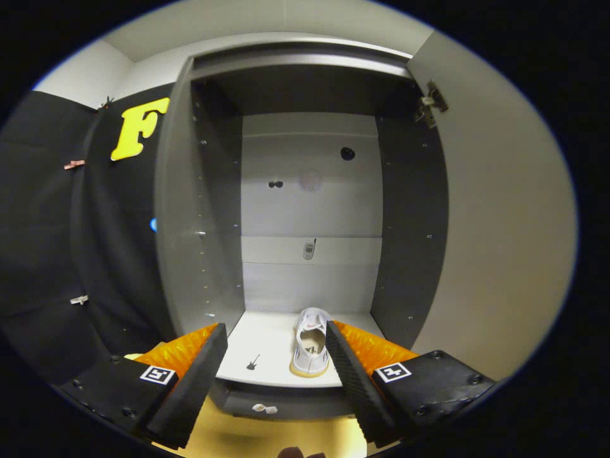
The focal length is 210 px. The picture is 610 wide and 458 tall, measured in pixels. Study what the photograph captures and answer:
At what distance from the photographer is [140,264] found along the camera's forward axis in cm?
54.3

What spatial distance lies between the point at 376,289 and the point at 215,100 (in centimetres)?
59.3

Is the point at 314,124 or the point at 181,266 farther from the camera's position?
the point at 314,124

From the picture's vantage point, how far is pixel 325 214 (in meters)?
0.481

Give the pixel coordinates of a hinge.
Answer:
(429, 102)

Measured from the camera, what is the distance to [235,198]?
1.411 ft

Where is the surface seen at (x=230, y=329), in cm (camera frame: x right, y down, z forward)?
(-15.1, 24.3, 36.9)

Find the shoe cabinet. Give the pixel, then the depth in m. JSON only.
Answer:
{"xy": [311, 191], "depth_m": 0.475}

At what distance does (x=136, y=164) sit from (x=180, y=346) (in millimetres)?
757

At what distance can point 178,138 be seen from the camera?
198 mm

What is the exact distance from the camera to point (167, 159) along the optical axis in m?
0.182

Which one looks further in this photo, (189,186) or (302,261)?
(302,261)

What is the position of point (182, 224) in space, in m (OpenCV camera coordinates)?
(-0.149, -0.007, 0.222)

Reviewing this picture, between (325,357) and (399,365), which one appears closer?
(399,365)

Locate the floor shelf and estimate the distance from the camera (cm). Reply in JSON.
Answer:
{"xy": [267, 340], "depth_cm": 36.9}

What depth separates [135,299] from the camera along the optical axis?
21.21 inches

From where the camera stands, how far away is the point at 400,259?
368mm

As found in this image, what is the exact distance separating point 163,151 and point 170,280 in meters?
0.167

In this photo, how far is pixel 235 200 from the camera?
1.411 feet

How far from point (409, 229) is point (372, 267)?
7.54 inches
